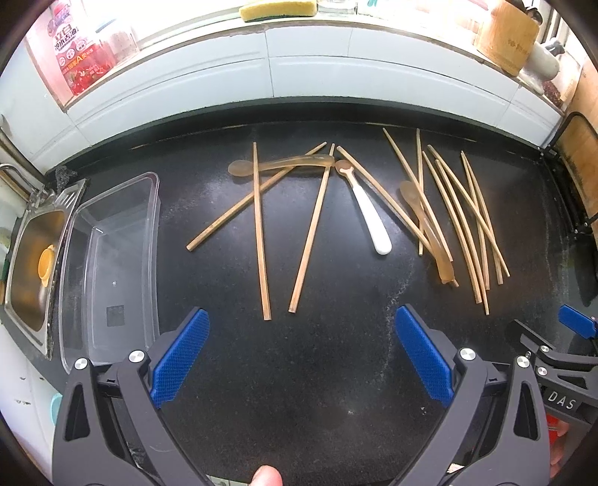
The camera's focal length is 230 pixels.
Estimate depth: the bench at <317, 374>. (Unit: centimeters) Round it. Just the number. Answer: 21
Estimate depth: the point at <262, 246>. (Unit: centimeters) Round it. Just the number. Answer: 26
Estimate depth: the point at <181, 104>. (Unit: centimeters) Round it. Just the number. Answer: 31
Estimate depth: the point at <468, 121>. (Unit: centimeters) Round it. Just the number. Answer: 30
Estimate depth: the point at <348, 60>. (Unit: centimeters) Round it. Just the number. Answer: 25
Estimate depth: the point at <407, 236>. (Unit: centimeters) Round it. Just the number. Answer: 26
